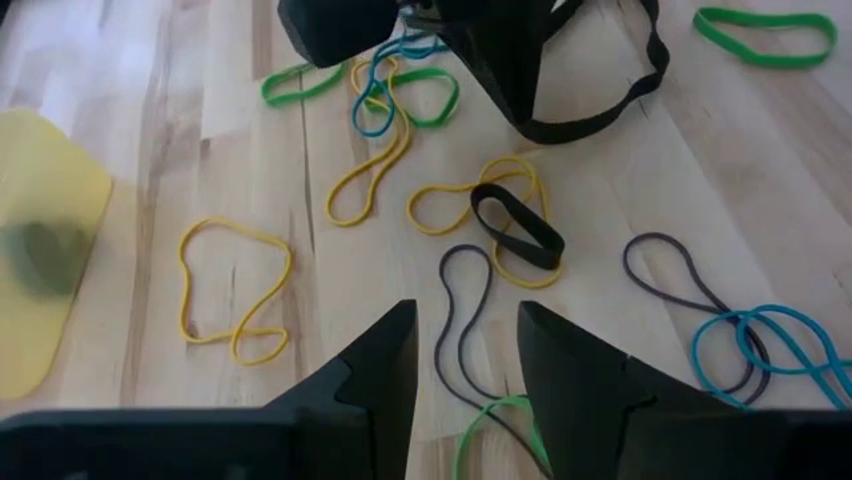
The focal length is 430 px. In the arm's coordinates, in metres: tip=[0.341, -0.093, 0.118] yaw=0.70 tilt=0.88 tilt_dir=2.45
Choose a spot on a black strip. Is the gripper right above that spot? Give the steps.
Black strip: pixel (542, 255)
Where the gripper would land: (500, 398)
Gap right in the image ≈ 0.026 m
Gap up in the image ≈ 0.063 m
Image right, in the arm's axes = (cos(yaw), sin(yaw)) = (cos(0.70), sin(0.70)) = (0.765, 0.644)
Image up, in the arm's axes = (-sin(yaw), cos(yaw)) = (-0.644, 0.765)
Move = gap right × image right + gap up × image up = 0.026 × (0.765, 0.644) + 0.063 × (-0.644, 0.765) = (-0.021, 0.065) m
Target = tip + move = (0.341, -0.093) + (-0.021, 0.065) = (0.320, -0.028) m
Distance to move = √((-0.021)² + 0.065²) = 0.068 m
Lined up (within 0.02 m)? 0.068 ≥ 0.02, so no
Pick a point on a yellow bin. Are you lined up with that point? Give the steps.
Yellow bin: pixel (55, 180)
Where the gripper would land: (500, 398)
Gap right in the image ≈ -0.284 m
Gap up in the image ≈ 0.141 m
Image right, in the arm's axes = (cos(yaw), sin(yaw)) = (cos(0.70), sin(0.70)) = (0.765, 0.644)
Image up, in the arm's axes = (-sin(yaw), cos(yaw)) = (-0.644, 0.765)
Move = gap right × image right + gap up × image up = -0.284 × (0.765, 0.644) + 0.141 × (-0.644, 0.765) = (-0.308, -0.075) m
Target = tip + move = (0.341, -0.093) + (-0.308, -0.075) = (0.033, -0.168) m
Distance to move = √((-0.308)² + (-0.075)²) = 0.317 m
Lined up (within 0.02 m)? 0.317 ≥ 0.02, so no
